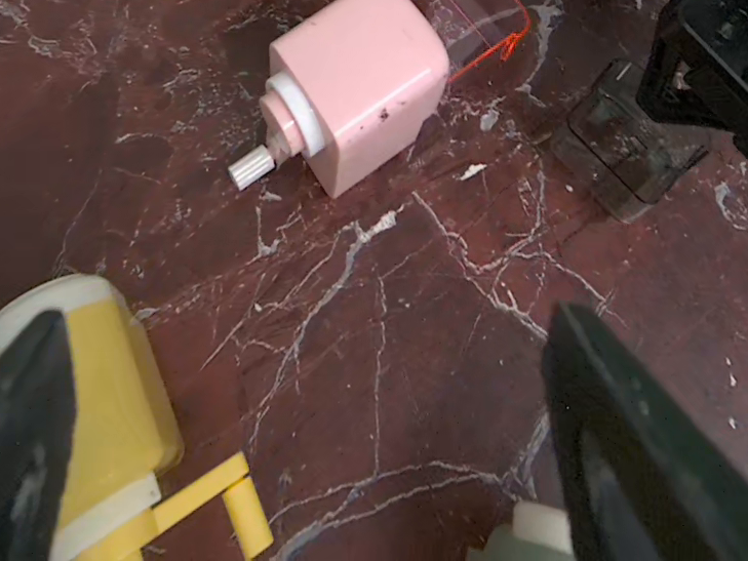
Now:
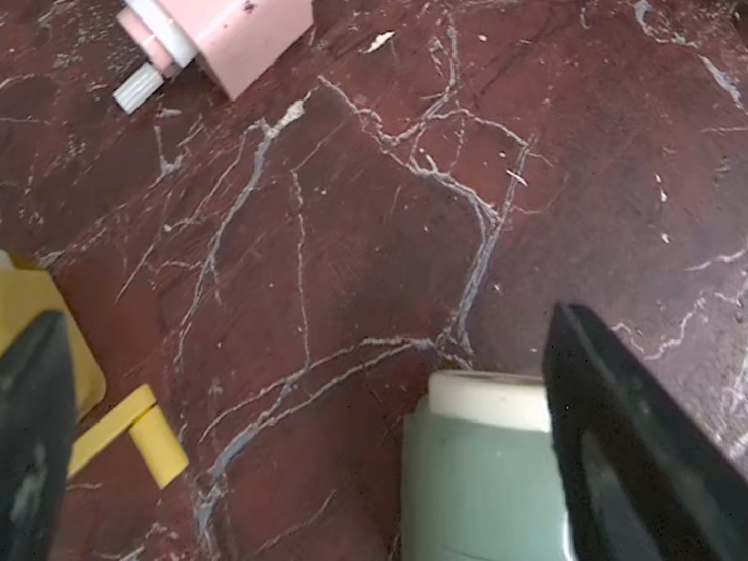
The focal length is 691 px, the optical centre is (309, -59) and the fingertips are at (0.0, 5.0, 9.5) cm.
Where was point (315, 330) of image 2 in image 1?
[386, 441]
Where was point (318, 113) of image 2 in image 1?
[409, 227]
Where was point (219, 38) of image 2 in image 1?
[353, 137]
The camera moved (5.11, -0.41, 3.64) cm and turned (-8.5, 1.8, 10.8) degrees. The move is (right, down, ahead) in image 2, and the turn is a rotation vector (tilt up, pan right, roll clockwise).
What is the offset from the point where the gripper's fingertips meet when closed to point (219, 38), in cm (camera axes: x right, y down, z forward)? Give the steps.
Same point in image 1: (353, 137)
Lens distortion: small
Without the rotation = (353, 137) rotated by (8.5, -1.8, -10.8) degrees = (356, 21)
Disparity in x = 356 - 219 = 137 px
Pixels from centre = 356 - 309 = 47 px
Depth = (focal length * move right - pixels from centre * move ahead) / disparity = (691 * 5.11 - 47 * 3.64) / 137 = (3531.01 - 171.08) / 137 = 3359.93 / 137 = 24.5 cm
Right of the camera ≈ -3.2 cm
Down from the camera ≈ 3.2 cm
From the fingertips = (right, down, depth) - fingertips = (-3.2, 3.2, 24.5) - (0.0, 5.0, 9.5) = (-3.2, -1.8, 15.0) cm
Between the fingers? no
